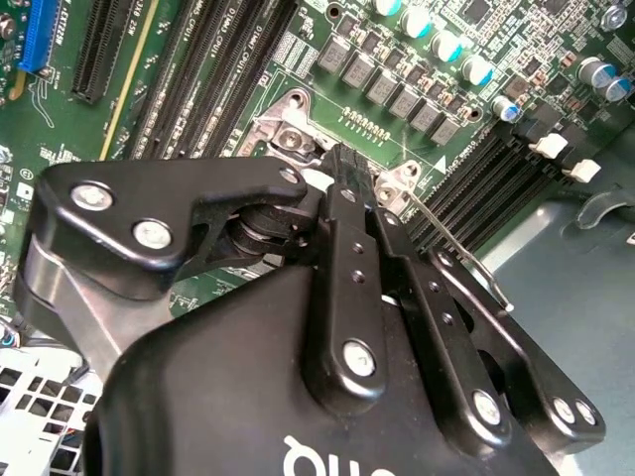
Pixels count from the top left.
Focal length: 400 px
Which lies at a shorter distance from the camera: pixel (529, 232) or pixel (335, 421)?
It looks like pixel (335, 421) is nearer.
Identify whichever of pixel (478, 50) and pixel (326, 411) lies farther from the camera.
The farther one is pixel (478, 50).
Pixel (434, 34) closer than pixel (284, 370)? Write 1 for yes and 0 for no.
0
